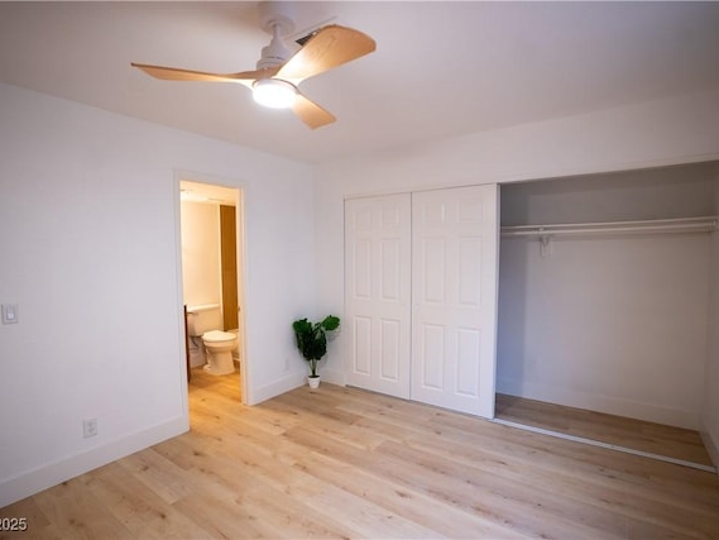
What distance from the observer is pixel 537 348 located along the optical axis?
12.4ft

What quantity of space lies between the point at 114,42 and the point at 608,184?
3770 mm

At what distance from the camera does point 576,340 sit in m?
3.58

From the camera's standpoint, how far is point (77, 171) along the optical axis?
254 centimetres

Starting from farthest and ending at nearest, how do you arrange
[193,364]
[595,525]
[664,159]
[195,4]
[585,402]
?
1. [193,364]
2. [585,402]
3. [664,159]
4. [595,525]
5. [195,4]

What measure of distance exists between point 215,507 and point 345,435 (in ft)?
3.75

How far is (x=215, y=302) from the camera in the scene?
5293mm

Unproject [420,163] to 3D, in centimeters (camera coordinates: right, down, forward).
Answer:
(57, -100, 358)

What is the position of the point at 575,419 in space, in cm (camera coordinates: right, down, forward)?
(192, 132, 336)

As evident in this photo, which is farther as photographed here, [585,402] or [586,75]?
[585,402]

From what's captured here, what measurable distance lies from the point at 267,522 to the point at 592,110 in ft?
11.3

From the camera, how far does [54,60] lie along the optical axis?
1969mm

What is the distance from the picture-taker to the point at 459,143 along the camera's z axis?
3.36 meters

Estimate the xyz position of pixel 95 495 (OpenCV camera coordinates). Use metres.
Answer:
(-1.64, 1.40, 2.36)

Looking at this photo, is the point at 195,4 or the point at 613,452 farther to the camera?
the point at 613,452

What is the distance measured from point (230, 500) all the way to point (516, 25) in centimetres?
296

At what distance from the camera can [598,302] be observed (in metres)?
3.47

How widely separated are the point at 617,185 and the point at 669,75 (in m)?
1.33

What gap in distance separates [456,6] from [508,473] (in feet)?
8.94

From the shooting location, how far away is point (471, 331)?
3.42 m

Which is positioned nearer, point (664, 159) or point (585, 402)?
point (664, 159)

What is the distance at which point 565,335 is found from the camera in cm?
364

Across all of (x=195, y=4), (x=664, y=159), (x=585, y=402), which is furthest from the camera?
(x=585, y=402)
